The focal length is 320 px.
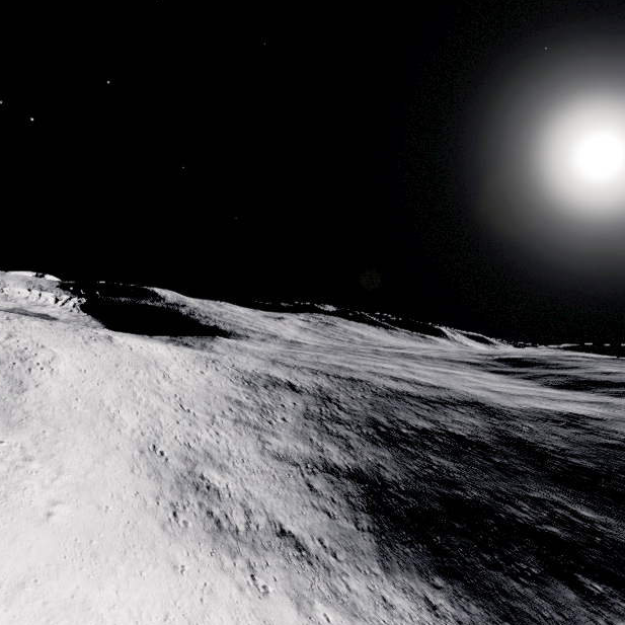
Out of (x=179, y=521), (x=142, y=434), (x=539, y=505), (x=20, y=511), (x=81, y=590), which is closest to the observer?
(x=81, y=590)

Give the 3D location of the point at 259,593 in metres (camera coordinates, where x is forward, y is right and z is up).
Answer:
(22.17, -3.65, -19.46)

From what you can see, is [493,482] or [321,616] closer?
[321,616]

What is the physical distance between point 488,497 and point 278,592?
28794 mm

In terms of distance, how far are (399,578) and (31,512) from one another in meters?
27.9

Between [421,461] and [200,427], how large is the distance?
1223 inches

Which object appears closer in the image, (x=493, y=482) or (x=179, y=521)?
(x=179, y=521)

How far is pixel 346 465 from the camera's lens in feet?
140

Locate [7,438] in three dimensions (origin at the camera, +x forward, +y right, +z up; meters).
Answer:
(24.64, -23.52, -9.82)

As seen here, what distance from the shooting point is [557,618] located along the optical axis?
80.6ft

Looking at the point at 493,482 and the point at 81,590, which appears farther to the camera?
the point at 493,482

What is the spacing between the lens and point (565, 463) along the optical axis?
47.4m

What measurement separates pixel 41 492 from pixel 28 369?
18255 millimetres

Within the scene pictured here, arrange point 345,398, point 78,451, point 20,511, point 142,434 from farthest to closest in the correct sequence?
point 345,398
point 142,434
point 78,451
point 20,511

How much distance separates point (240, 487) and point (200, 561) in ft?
31.9

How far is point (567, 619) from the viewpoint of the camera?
24488 mm

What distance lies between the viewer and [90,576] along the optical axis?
691 inches

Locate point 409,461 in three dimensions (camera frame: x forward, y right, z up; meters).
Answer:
(45.95, 13.74, -21.35)

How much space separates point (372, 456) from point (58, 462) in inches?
1431

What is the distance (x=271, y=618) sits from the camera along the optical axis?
20274 mm

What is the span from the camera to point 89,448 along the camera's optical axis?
93.3ft

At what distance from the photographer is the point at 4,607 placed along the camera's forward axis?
1373cm

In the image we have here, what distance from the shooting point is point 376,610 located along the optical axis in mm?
23872
